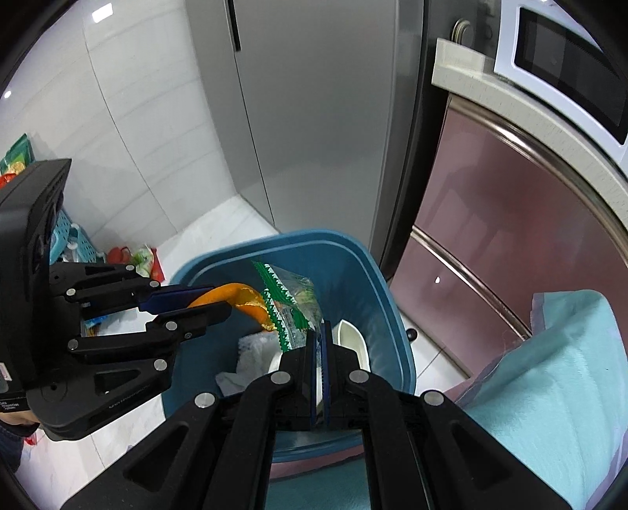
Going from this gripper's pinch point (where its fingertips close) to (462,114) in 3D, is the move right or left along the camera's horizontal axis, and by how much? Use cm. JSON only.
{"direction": "right", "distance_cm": 23.5}

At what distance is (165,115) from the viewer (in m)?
0.70

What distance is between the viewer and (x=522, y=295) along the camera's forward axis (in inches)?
14.28

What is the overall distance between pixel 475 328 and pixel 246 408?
64.9cm

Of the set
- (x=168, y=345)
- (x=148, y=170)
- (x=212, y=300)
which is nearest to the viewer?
(x=168, y=345)

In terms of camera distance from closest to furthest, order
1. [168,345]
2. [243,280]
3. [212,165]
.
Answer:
[168,345] → [243,280] → [212,165]

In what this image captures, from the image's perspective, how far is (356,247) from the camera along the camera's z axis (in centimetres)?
22.4

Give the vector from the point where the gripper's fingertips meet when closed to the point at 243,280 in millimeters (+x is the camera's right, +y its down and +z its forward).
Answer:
(-77, -28, 120)

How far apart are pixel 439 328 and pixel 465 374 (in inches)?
9.50

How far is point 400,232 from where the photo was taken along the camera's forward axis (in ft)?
1.97

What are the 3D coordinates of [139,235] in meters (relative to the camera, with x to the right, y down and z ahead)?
(-0.909, -0.190, 0.993)

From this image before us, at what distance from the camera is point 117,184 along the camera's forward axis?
0.74m

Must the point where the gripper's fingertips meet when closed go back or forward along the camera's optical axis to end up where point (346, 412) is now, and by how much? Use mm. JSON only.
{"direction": "back", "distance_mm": 62}

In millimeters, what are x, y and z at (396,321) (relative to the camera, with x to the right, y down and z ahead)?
(65, 39, 184)

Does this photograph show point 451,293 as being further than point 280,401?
Yes

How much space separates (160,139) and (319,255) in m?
1.01

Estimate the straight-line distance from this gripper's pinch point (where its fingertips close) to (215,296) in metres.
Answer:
0.09

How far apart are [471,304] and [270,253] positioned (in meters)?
0.51

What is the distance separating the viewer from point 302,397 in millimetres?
75

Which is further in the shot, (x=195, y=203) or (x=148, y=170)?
(x=195, y=203)

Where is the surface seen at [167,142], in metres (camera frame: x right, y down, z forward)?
(-0.649, -0.571, 0.799)

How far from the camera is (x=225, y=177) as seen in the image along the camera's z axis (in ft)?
3.78

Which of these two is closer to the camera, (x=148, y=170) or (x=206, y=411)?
(x=206, y=411)

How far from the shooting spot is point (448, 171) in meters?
0.37

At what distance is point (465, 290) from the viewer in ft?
1.61

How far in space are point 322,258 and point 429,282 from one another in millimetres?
449

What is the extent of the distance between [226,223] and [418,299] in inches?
37.91
